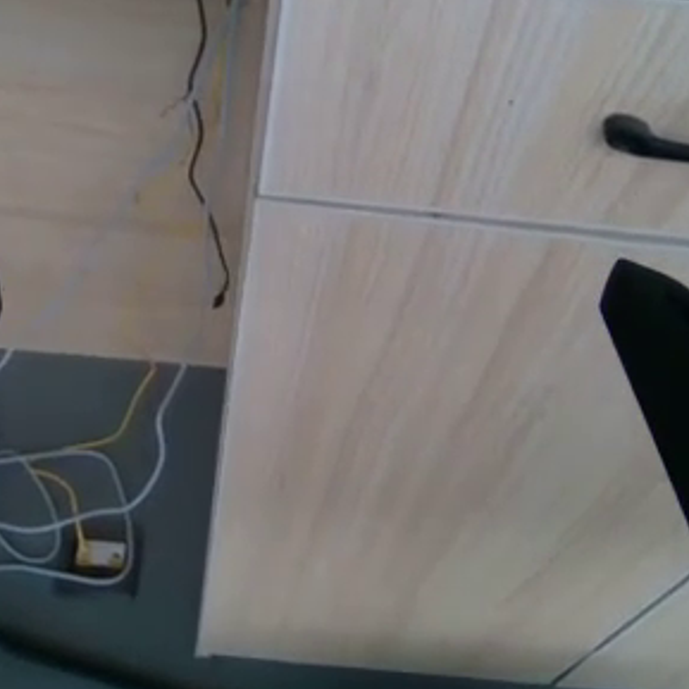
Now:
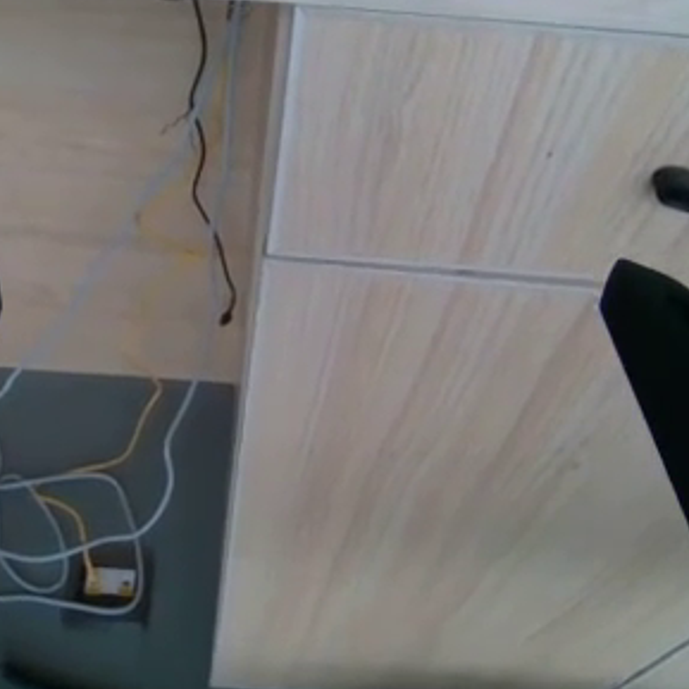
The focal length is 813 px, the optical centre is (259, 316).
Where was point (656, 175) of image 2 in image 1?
[607, 122]
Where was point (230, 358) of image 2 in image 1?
[220, 339]
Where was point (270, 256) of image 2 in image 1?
[261, 196]
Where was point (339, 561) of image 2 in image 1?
[322, 514]
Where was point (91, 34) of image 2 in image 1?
[95, 17]
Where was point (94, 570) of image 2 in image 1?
[85, 542]
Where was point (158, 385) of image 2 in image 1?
[151, 366]
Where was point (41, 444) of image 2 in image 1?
[36, 421]
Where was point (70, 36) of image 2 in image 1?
[75, 19]
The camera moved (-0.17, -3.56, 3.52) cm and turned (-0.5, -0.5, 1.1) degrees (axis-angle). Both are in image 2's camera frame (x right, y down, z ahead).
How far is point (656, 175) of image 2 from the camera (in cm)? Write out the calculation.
Same point in image 1: (607, 122)
Lens distortion: small
With the camera's turn undone = (607, 122) rotated by (0.5, 0.5, -1.1) degrees = (612, 107)
Shift in y = 107 - 175 = -68 px
Pixels from centre = 107 - 316 = -209 px
Depth = (focal length × move down - pixels from centre × move ahead) / shift = (813 × (-3.56) - (-209) × 3.52) / (-68) = (-2894.28 - (-735.68)) / (-68) = -2158.6 / (-68) = 31.7 cm
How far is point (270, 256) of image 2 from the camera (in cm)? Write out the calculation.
Same point in image 1: (261, 196)
Lens distortion: small
With the camera's turn undone = (261, 196) rotated by (0.5, 0.5, -1.1) degrees = (266, 189)
Shift in y = 189 - 256 = -67 px
Pixels from centre = 189 - 316 = -127 px
Depth = (focal length × move down - pixels from centre × move ahead) / shift = (813 × (-3.56) - (-127) × 3.52) / (-67) = (-2894.28 - (-447.04)) / (-67) = -2447.24 / (-67) = 36.5 cm
